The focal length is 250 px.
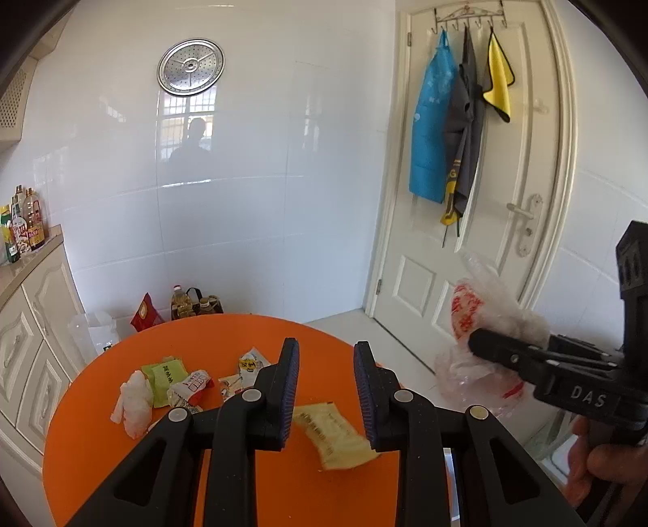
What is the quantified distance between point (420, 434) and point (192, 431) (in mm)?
65

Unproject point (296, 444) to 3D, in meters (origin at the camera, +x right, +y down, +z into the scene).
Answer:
(-0.027, 0.186, 0.223)

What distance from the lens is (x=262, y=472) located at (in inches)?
7.33

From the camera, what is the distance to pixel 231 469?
0.043 metres

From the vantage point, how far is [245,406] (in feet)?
0.216

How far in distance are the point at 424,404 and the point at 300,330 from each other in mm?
338

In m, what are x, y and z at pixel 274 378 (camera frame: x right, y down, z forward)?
(-0.017, 0.038, 0.083)

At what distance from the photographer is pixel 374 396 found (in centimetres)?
7.4

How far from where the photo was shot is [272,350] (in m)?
0.349

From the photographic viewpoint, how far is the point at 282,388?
7.7 centimetres

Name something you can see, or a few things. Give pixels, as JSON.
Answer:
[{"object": "red-and-white wrapper", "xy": [190, 387]}, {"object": "plastic bag", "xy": [482, 324]}, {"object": "white crumpled tissue", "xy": [134, 399]}, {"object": "small torn wrapper", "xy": [250, 363]}, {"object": "green wrapper", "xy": [165, 377]}, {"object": "orange desk", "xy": [227, 337]}]

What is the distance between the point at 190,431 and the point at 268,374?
38mm

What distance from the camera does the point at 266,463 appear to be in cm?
19.7

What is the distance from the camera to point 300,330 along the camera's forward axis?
0.392 metres
